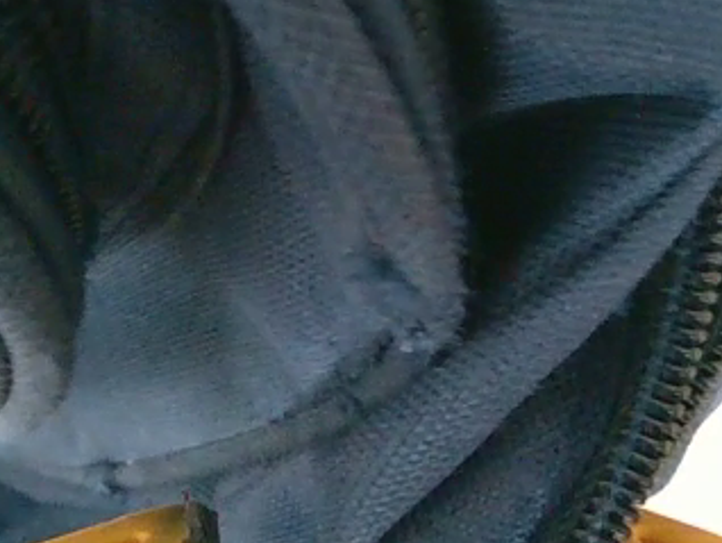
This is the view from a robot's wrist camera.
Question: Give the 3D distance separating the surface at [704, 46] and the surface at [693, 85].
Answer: about 3 millimeters

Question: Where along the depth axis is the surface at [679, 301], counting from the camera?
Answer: about 78 millimeters

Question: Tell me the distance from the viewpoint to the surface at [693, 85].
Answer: about 68 millimeters

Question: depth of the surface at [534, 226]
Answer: about 78 millimeters

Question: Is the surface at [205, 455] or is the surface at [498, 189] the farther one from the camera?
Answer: the surface at [205, 455]

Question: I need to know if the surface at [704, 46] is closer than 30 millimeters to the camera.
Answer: no

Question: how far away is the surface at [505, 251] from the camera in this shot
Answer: about 80 millimeters

